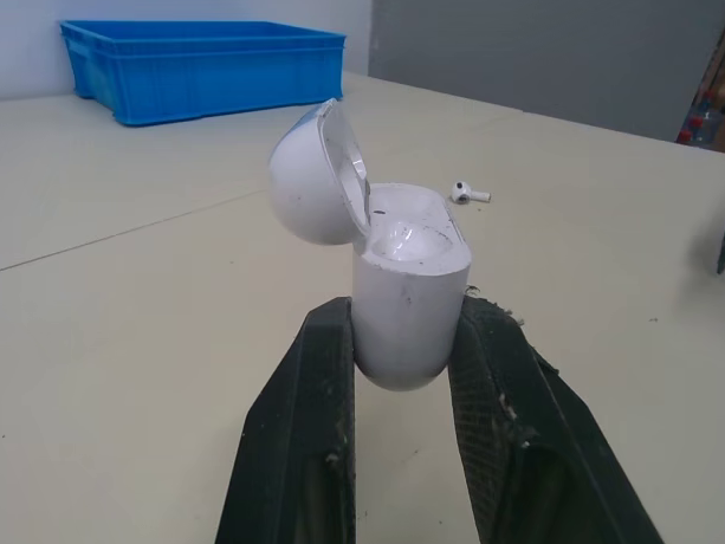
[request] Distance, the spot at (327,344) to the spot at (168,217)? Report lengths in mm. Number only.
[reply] 279
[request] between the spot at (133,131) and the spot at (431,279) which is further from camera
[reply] spot at (133,131)
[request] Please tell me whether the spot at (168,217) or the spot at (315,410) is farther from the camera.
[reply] spot at (168,217)
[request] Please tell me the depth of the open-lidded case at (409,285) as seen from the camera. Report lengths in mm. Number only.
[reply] 75
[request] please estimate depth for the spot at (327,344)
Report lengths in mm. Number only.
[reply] 73
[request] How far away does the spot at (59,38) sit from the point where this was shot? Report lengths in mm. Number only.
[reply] 566
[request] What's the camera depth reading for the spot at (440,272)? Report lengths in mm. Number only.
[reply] 75
